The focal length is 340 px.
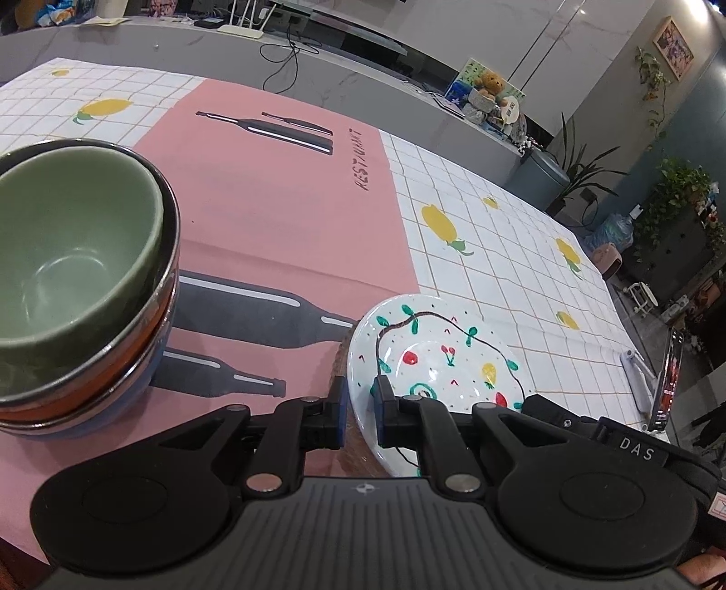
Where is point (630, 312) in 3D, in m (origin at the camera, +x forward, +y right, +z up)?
(1.908, 1.947, -0.061)

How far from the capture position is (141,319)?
85 millimetres

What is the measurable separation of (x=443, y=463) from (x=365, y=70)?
159.7 cm

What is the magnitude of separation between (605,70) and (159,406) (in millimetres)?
2320

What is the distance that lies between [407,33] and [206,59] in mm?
915

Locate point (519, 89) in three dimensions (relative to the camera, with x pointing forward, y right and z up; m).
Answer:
(1.411, 0.839, 1.152)

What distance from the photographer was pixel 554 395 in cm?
28.9

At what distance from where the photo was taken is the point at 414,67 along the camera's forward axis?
4.544ft

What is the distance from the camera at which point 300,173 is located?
12.73 inches

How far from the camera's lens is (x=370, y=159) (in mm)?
408

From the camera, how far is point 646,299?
6.420 ft

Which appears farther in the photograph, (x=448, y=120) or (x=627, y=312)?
(x=627, y=312)

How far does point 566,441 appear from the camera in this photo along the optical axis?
0.07 m

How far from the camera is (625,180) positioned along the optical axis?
1779 mm

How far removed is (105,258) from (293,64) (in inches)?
54.23

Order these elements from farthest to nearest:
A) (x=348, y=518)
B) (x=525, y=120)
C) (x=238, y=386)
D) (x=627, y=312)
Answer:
1. (x=627, y=312)
2. (x=525, y=120)
3. (x=238, y=386)
4. (x=348, y=518)

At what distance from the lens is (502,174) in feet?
5.18

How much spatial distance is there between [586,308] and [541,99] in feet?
5.37

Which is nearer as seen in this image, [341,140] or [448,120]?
[341,140]

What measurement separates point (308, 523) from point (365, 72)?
1.56 meters

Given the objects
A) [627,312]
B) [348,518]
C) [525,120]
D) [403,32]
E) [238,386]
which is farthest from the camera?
[627,312]

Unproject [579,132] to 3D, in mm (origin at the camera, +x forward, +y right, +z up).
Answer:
(1554, 1307, 1035)

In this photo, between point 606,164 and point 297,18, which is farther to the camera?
point 606,164
